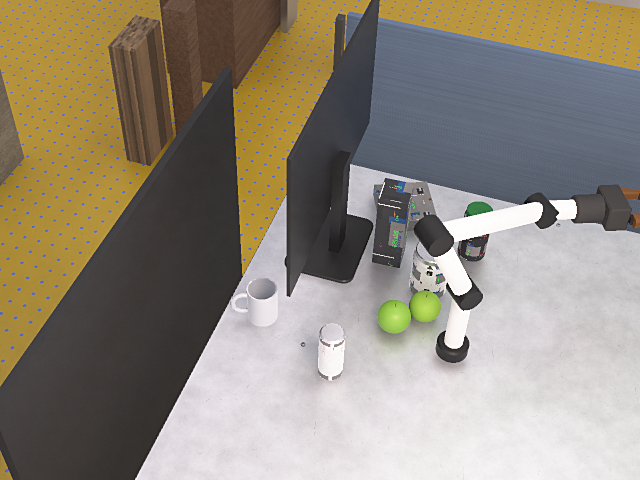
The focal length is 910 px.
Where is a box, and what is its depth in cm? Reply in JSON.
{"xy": [392, 222], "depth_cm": 205.3}
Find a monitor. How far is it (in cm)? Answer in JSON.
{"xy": [330, 168], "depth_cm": 196.8}
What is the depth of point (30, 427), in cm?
174.9
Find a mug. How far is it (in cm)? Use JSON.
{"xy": [259, 302], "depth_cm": 196.0}
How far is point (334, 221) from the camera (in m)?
2.097
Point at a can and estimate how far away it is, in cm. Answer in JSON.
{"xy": [331, 351], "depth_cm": 184.7}
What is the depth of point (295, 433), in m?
1.833
